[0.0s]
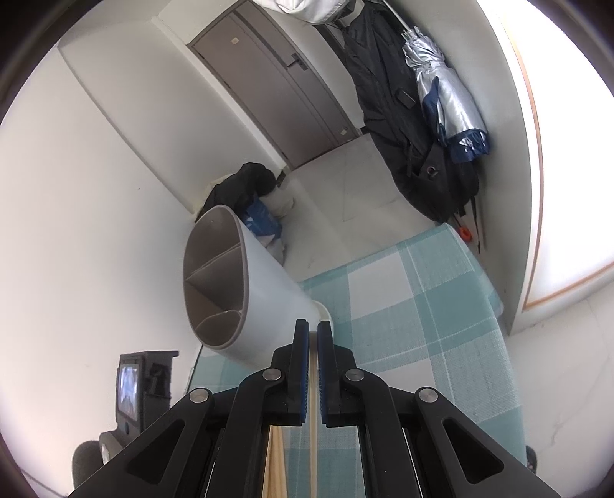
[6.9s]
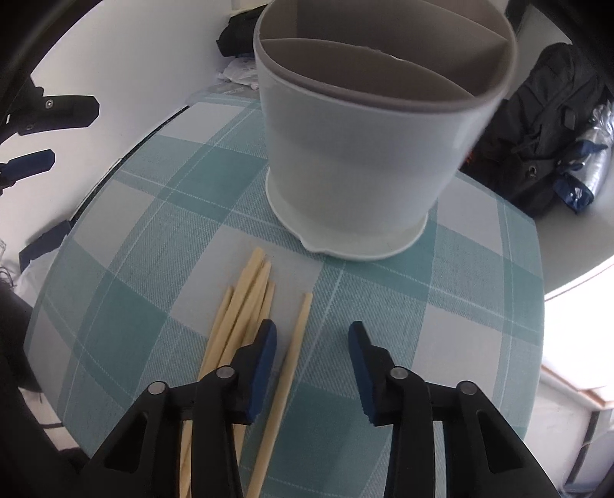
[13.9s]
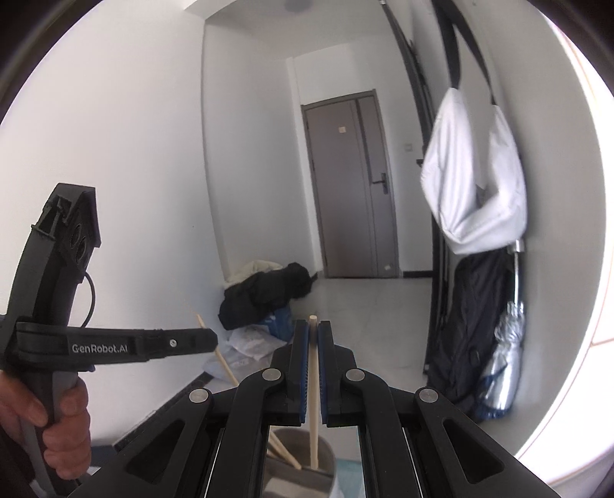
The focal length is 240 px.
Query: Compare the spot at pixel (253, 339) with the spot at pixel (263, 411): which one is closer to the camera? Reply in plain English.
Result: The spot at pixel (263, 411) is closer.
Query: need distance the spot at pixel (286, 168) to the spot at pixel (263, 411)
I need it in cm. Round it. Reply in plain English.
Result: Around 224 centimeters.
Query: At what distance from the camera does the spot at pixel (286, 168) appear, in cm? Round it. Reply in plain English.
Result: Its depth is about 208 centimeters.
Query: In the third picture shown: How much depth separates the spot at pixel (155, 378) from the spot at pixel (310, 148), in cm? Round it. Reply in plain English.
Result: It's 151 centimeters farther away.
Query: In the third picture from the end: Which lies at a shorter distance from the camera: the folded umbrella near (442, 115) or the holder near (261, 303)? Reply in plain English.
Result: The holder is the nearer one.
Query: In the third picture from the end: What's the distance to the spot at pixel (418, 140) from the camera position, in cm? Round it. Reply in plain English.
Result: I'd say 33 centimeters.
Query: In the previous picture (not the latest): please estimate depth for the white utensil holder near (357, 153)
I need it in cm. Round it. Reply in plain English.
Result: The white utensil holder near (357, 153) sits about 8 centimeters away.
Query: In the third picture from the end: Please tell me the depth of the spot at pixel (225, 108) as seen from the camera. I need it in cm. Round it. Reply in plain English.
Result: Roughly 186 centimeters from the viewpoint.
